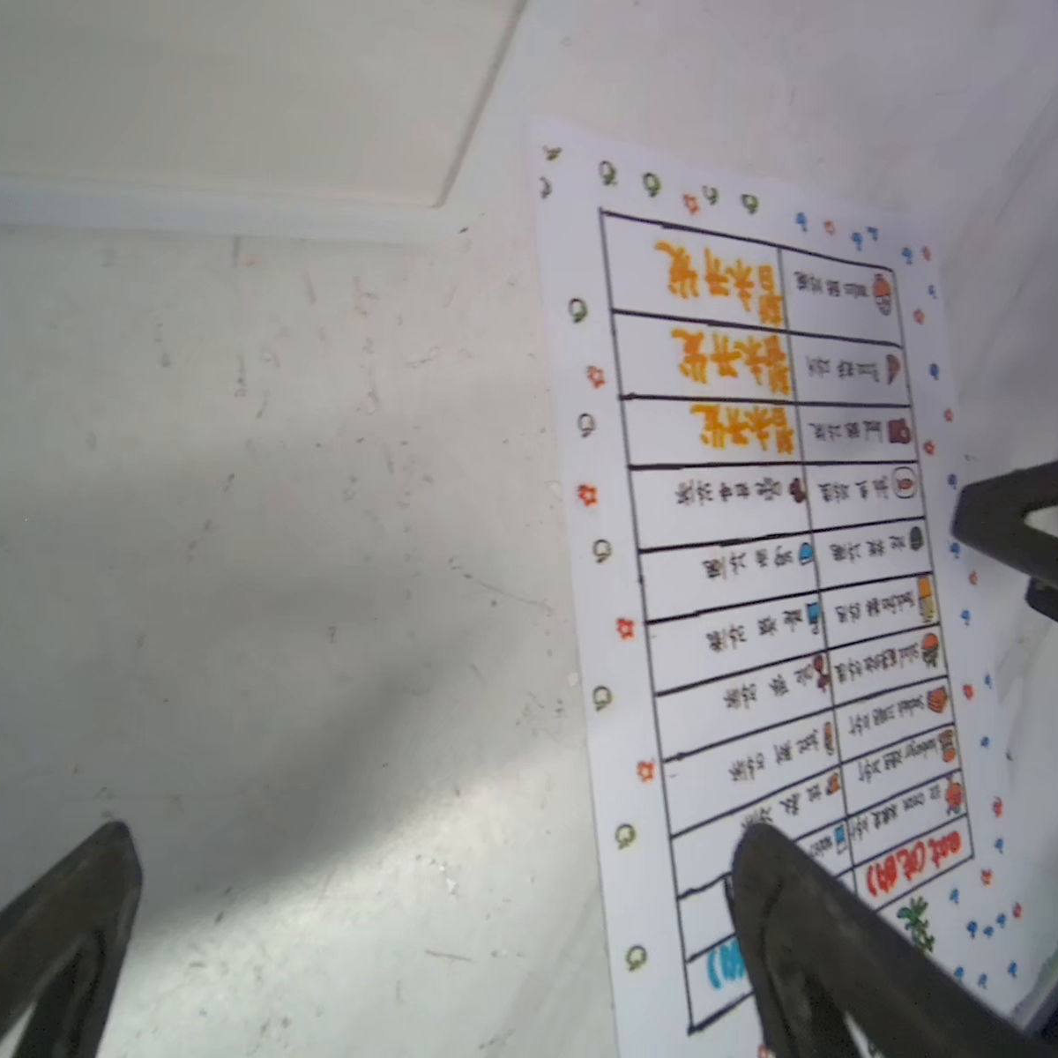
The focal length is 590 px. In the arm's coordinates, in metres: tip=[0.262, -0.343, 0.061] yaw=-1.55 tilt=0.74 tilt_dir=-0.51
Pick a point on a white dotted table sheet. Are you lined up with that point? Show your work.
White dotted table sheet: pixel (786, 651)
Going straight down, the gripper lands at: (364, 785)
Error right in the image ≈ 0.144 m
Error up in the image ≈ 0.024 m
Image right, in the arm's axes = (cos(yaw), sin(yaw)) = (cos(-1.55), sin(-1.55)) = (0.021, -1.000)
Image up, in the arm's axes = (-sin(yaw), cos(yaw)) = (1.000, 0.021)
Move = error right × image right + error up × image up = 0.144 × (0.021, -1.000) + 0.024 × (1.000, 0.021) = (0.027, -0.143) m
Goal = tip + move = (0.262, -0.343) + (0.027, -0.143) = (0.289, -0.486) m
Distance to move = √(0.027² + (-0.143)²) = 0.146 m
Lined up (within 0.02 m)? 0.146 ≥ 0.02, so no
